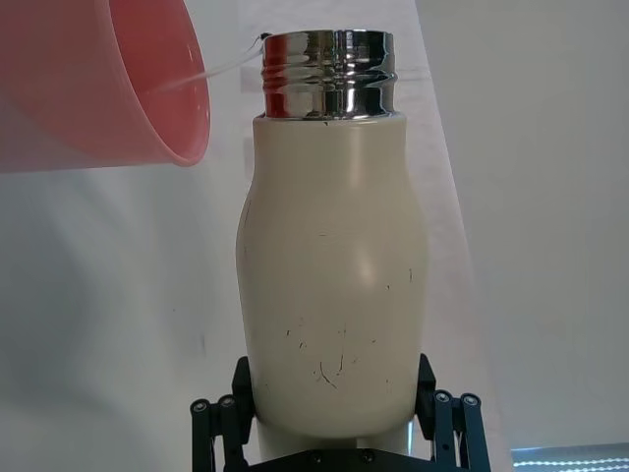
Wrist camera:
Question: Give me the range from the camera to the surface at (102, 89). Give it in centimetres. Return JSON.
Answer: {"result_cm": 9.4}

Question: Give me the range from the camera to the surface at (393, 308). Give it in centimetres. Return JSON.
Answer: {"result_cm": 12.4}

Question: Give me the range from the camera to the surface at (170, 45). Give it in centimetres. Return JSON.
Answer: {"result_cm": 14.3}

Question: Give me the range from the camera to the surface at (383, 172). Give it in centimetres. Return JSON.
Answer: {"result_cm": 11.2}

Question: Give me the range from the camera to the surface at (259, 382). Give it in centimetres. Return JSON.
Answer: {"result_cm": 14.4}

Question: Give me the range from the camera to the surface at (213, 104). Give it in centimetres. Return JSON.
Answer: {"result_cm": 44.7}

